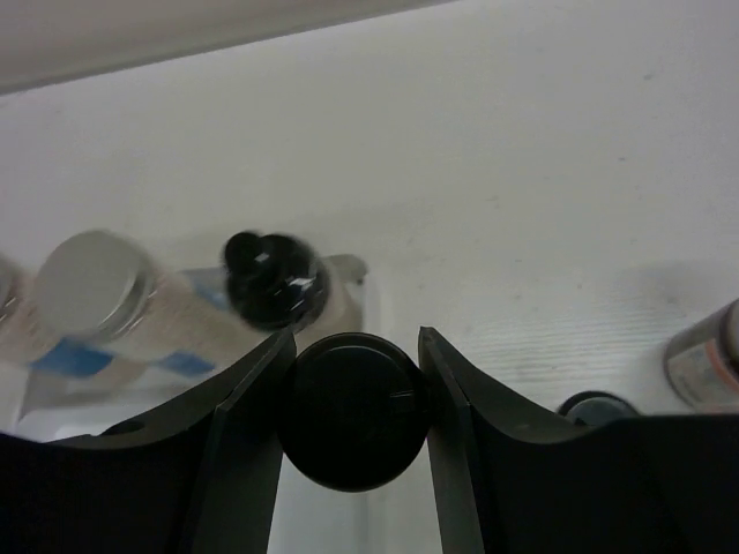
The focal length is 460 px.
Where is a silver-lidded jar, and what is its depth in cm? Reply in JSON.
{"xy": [104, 293], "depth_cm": 22.1}
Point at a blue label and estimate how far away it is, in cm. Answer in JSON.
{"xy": [73, 360], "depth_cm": 30.6}
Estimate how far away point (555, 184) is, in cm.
36.5
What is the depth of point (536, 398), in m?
0.31
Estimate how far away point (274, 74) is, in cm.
46.8
